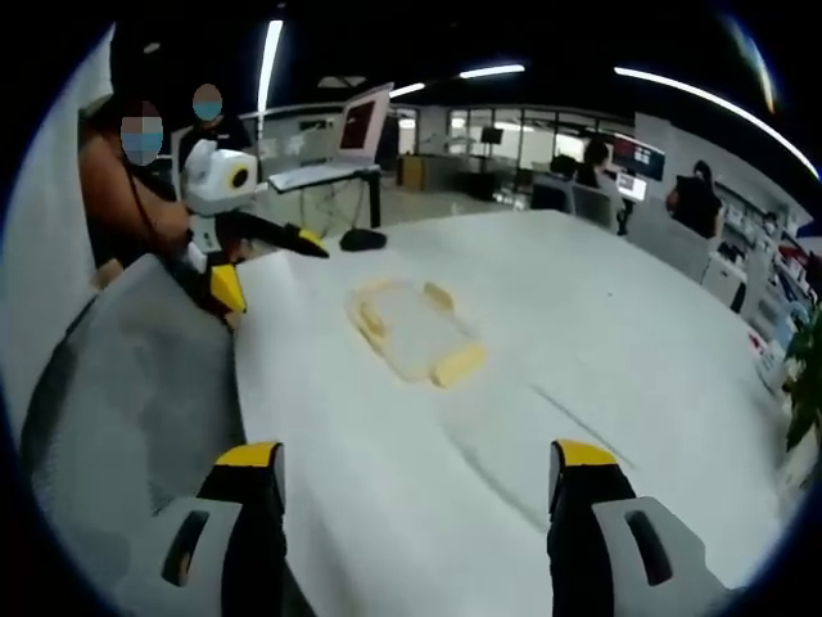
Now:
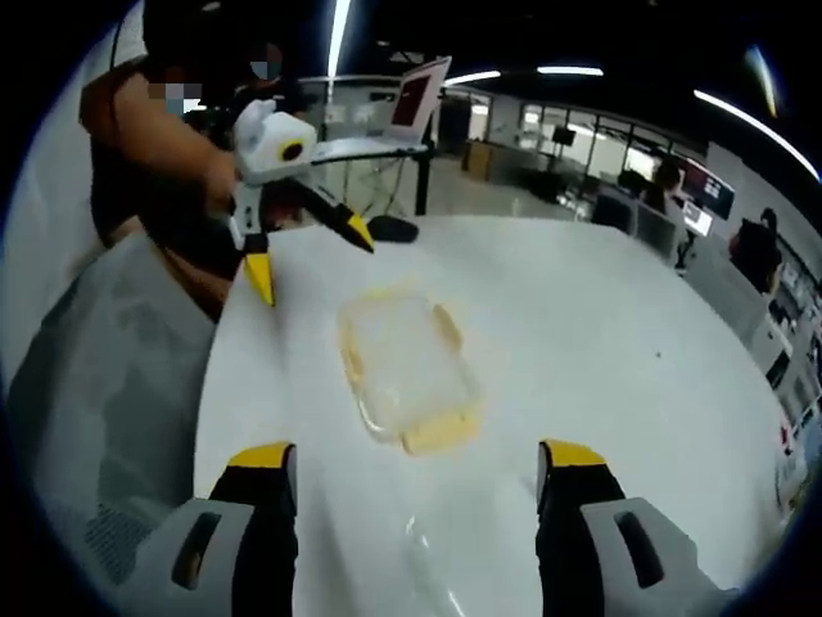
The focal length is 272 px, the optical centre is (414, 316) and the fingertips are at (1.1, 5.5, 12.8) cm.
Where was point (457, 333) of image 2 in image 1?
[452, 297]
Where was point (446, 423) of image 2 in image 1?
[460, 361]
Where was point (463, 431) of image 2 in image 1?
[474, 364]
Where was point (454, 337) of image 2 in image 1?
[449, 302]
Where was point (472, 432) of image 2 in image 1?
[482, 364]
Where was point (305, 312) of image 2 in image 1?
[314, 305]
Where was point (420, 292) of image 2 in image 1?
[407, 280]
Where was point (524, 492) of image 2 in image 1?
[537, 397]
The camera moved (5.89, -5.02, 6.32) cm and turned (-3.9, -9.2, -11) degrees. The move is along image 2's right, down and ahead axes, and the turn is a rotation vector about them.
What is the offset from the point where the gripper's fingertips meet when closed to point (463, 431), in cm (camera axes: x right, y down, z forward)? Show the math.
Same point in image 1: (474, 364)
Lens distortion: too large to triangulate
Depth ~ 21.1 cm
Right of the camera ~ 4.0 cm
Down from the camera ~ 9.6 cm
From the fingertips = (right, down, depth) - fingertips = (4.0, 9.6, 21.1) - (1.1, 5.5, 12.8) = (2.9, 4.1, 8.3) cm
Would the fingertips close on that exact spot? no
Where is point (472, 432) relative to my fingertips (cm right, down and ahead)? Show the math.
Same point in image 1: (482, 364)
Lens distortion: too large to triangulate
Depth ~ 21.1 cm
Right of the camera ~ 4.8 cm
Down from the camera ~ 9.8 cm
From the fingertips = (right, down, depth) - fingertips = (4.8, 9.8, 21.1) - (1.1, 5.5, 12.8) = (3.7, 4.3, 8.3) cm
Would the fingertips close on that exact spot? no
